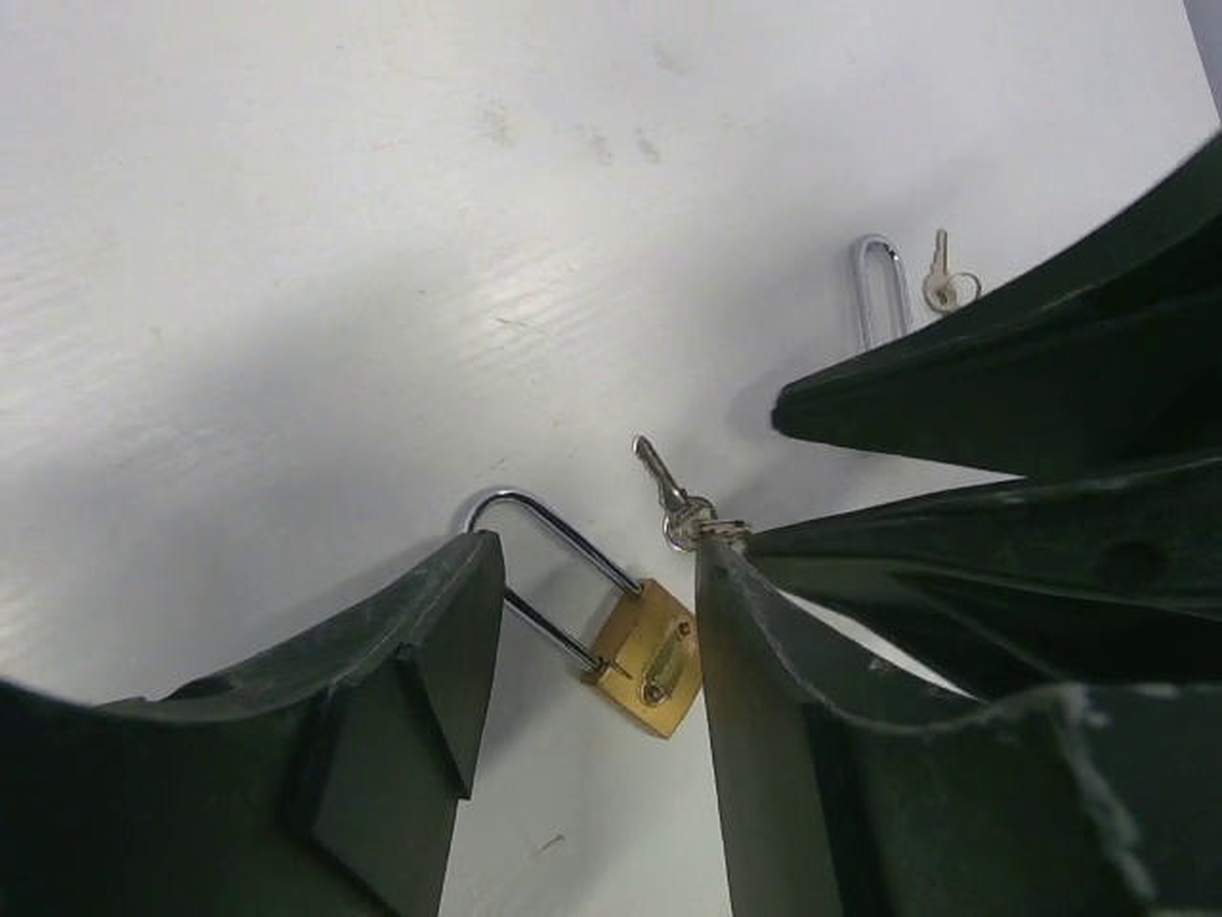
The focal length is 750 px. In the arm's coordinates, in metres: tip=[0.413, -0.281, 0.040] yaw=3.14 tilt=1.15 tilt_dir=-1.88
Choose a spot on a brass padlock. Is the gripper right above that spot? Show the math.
Brass padlock: at (642, 660)
Going straight down, the gripper lands at: (530, 552)
Gap right in the image ≈ 0.025 m
Gap up in the image ≈ -0.025 m
Image right, in the arm's axes = (cos(yaw), sin(yaw)) = (cos(3.14), sin(3.14)) = (-1.000, 0.002)
Image up, in the arm's axes = (-sin(yaw), cos(yaw)) = (-0.002, -1.000)
Move = gap right * image right + gap up * image up = 0.025 * (-1.000, 0.002) + (-0.025) * (-0.002, -1.000) = (-0.025, 0.025) m
New position = tip + move = (0.413, -0.281) + (-0.025, 0.025) = (0.388, -0.256) m
Length of the move = sqrt((-0.025)^2 + 0.025^2) = 0.035 m
Lined up (within 0.02 m)? 0.035 >= 0.02, so no
